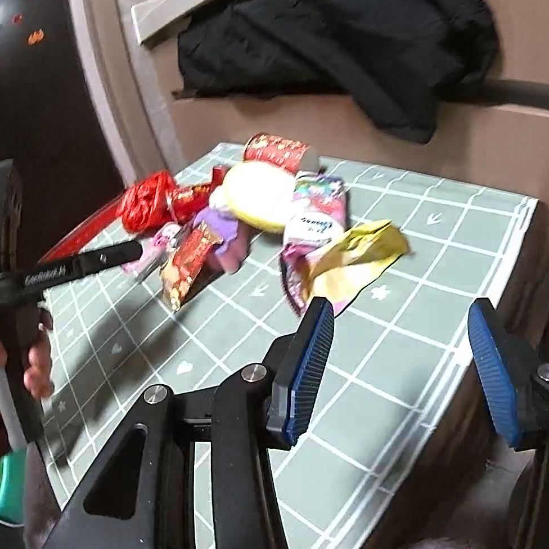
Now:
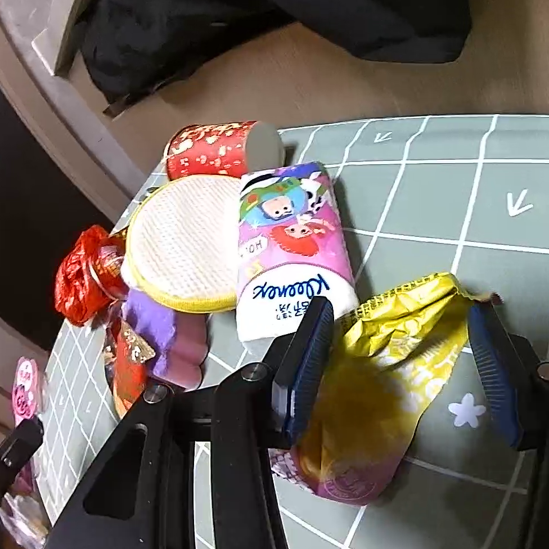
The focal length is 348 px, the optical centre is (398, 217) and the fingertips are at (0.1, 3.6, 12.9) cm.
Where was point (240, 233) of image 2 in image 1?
[294, 196]
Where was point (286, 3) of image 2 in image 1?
[347, 84]
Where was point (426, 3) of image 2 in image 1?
[416, 111]
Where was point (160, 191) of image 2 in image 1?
[240, 164]
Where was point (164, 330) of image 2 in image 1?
[229, 233]
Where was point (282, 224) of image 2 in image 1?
[317, 198]
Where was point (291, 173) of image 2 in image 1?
[325, 178]
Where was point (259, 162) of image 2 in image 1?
[306, 168]
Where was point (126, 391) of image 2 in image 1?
[186, 261]
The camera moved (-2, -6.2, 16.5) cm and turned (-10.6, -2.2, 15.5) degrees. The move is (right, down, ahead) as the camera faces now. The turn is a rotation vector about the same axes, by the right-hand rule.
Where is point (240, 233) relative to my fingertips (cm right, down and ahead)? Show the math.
In image 1: (294, 196)
Lens distortion: large, but it has little effect on this depth
Corrected for the turn = (294, 196) rotated by (10.6, 2.2, -15.5) degrees = (296, 159)
Shift in y = 159 - 233 = -74 px
Pixels from centre = 159 - 217 = -58 px
Depth = (focal length × move down - pixels from centre × move ahead) / shift = (348 × (-6.2) - (-58) × 16.5) / (-74) = (-2157.6 - (-957)) / (-74) = -1200.6 / (-74) = 16.2 cm
Right of the camera ≈ -8.0 cm
Down from the camera ≈ 0.8 cm
Offset = (right, down, depth) - fingertips = (-8.0, 0.8, 16.2) - (0.1, 3.6, 12.9) = (-8.1, -2.8, 3.3) cm
Would the fingertips close on that exact spot? no
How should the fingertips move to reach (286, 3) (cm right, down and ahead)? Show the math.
In image 1: (347, 84)
Lens distortion: too large to triangulate
Depth ≈ 16.5 cm
Right of the camera ≈ -6.5 cm
Down from the camera ≈ -12.3 cm
Offset = (right, down, depth) - fingertips = (-6.5, -12.3, 16.5) - (0.1, 3.6, 12.9) = (-6.6, -15.9, 3.6) cm
Would the fingertips close on that exact spot? no
